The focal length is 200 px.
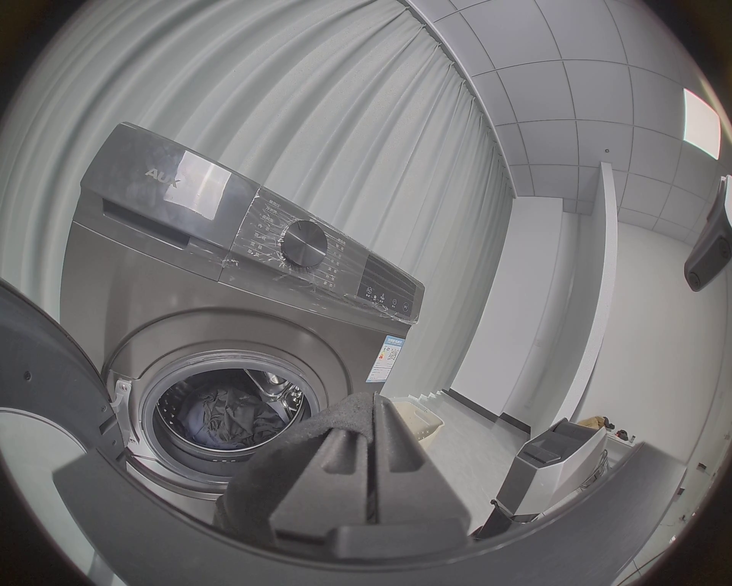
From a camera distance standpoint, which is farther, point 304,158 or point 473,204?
point 473,204

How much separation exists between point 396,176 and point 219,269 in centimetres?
103.1

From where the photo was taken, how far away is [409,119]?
0.927 meters

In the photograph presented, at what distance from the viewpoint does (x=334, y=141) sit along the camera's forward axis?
0.712 meters

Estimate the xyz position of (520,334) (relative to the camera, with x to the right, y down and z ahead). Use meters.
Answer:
(1.820, 0.494, 1.914)

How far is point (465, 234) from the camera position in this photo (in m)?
1.540

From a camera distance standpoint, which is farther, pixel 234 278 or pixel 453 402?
pixel 453 402

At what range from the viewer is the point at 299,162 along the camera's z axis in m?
0.663

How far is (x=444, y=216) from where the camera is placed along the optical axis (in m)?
1.295

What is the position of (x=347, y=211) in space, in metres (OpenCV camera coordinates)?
(-0.078, -0.360, 0.843)

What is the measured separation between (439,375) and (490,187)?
208.4 cm

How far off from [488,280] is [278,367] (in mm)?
2461

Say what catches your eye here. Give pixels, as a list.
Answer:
- cloth [305, 449]

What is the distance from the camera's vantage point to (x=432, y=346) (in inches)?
64.38

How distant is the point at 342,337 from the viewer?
32.4 cm

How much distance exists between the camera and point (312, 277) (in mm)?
258

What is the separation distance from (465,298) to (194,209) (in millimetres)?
2031

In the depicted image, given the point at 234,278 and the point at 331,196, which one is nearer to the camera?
the point at 234,278
